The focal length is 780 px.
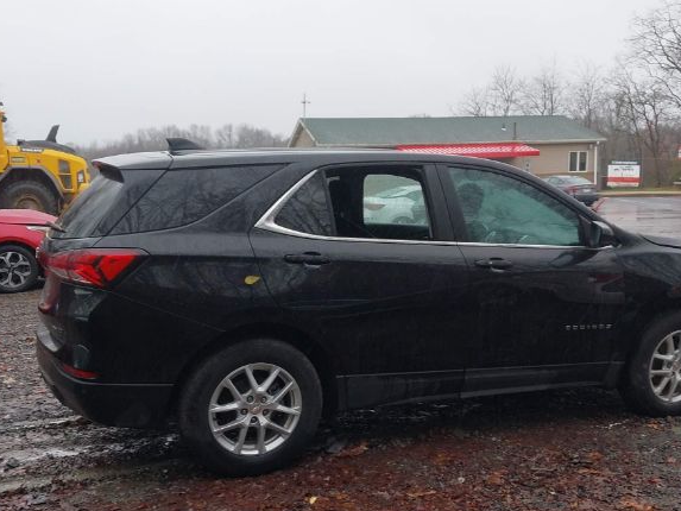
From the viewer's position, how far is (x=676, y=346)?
17.0ft

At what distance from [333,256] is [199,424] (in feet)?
3.79

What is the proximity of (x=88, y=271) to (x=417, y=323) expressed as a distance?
71.5 inches

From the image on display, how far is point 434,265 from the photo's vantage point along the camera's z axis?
4559mm

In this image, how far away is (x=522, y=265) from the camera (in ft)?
15.6

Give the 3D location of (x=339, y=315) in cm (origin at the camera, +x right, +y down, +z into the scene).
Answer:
(-1, 33, 434)

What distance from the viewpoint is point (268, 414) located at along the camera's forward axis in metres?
4.20

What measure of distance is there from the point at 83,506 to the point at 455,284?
2.34 m

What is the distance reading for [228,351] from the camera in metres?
4.13

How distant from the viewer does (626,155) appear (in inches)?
2621

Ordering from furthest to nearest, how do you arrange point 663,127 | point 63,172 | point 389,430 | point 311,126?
point 663,127 → point 311,126 → point 63,172 → point 389,430

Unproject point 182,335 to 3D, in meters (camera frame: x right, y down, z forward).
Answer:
(-0.81, 0.41, 4.06)

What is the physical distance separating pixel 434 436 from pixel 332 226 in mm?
1507

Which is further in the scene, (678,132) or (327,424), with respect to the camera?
(678,132)

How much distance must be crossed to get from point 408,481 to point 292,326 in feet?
3.42

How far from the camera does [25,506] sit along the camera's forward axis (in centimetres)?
396

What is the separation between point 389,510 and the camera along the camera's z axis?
381 centimetres

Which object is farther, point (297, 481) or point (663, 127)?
point (663, 127)

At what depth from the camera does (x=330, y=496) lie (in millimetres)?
3988

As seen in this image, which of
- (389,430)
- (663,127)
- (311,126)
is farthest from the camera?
(663,127)

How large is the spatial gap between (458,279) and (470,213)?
1.52ft

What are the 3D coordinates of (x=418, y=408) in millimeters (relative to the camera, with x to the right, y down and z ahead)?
(556, 1082, 5493)
